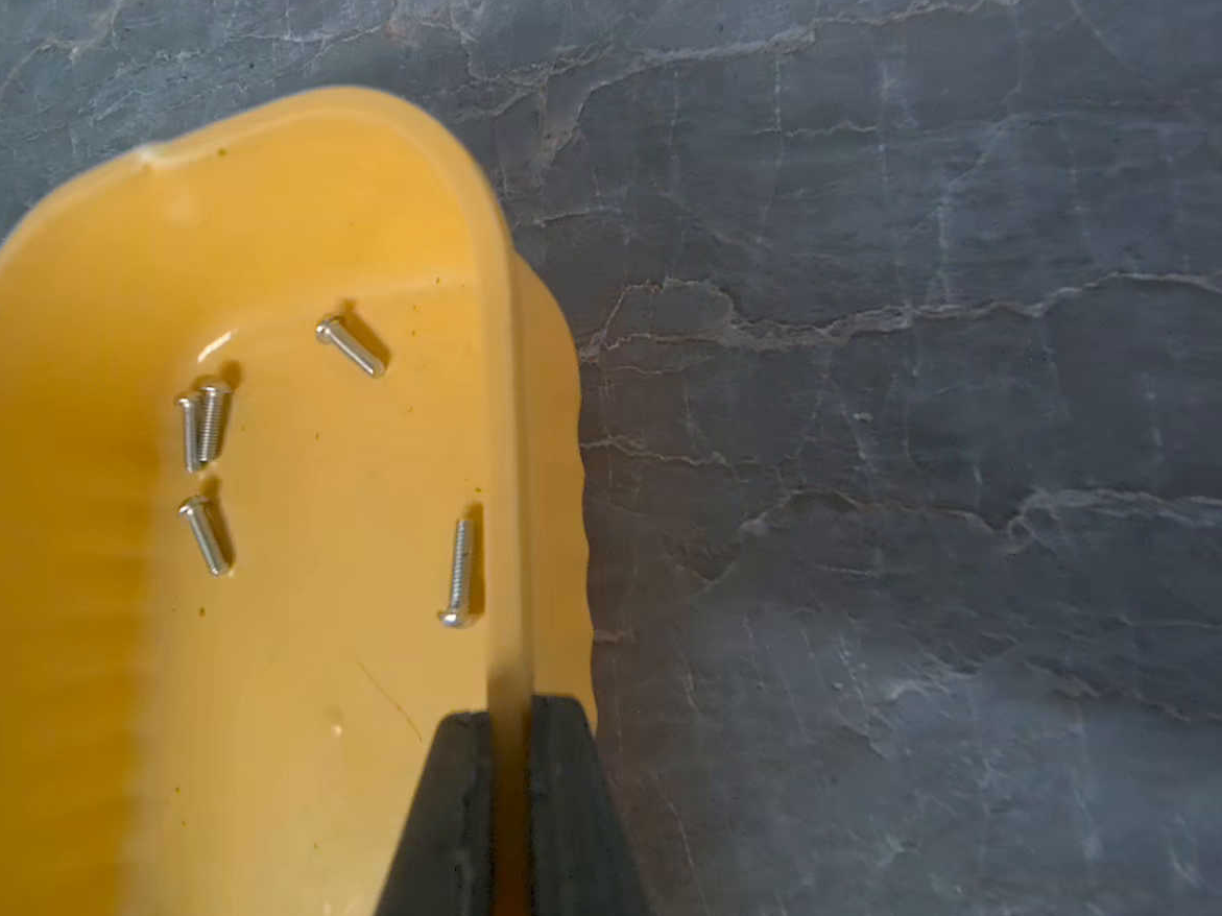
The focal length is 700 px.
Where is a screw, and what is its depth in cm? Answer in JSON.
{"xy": [331, 332], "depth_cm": 20.1}
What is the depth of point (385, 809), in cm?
16.7
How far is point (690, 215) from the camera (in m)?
0.18
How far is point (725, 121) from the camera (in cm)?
18.0
